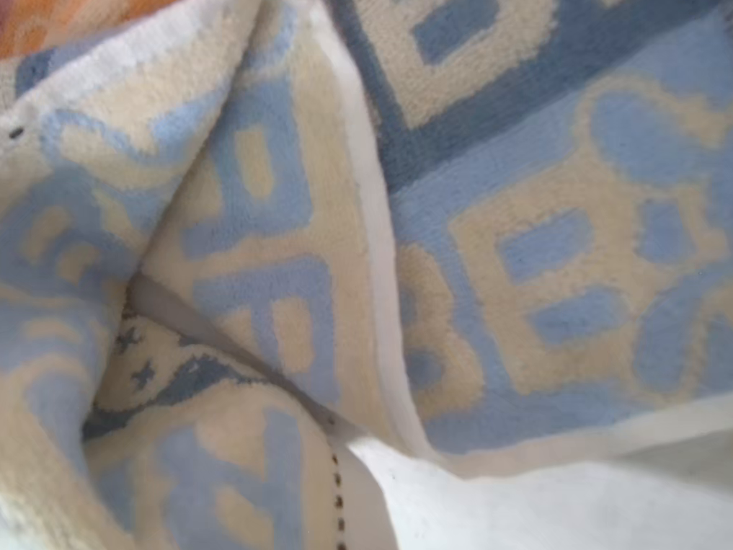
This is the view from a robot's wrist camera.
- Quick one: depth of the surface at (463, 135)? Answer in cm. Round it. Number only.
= 11
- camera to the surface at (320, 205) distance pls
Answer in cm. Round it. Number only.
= 12
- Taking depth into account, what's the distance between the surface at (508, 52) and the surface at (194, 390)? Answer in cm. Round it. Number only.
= 10
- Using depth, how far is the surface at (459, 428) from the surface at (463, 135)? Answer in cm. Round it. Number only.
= 6
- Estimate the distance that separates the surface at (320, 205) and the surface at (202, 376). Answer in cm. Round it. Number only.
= 5
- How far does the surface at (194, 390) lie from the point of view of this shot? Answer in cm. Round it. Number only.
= 11
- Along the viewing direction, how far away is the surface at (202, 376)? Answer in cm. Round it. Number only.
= 12
